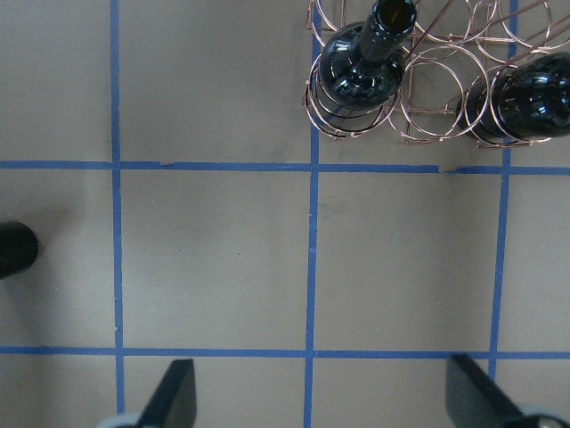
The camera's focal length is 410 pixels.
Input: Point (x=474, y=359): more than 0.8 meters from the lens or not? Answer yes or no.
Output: no
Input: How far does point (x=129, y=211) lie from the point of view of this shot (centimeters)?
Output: 51.2 centimeters, roughly.
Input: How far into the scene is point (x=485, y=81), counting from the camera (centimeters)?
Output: It's about 39.9 centimeters away.
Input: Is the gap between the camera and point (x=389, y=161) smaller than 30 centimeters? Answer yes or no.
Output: no
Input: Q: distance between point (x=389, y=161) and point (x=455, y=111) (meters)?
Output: It comes to 0.098 meters.
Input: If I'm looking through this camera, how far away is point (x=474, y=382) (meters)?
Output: Roughly 0.123 meters.
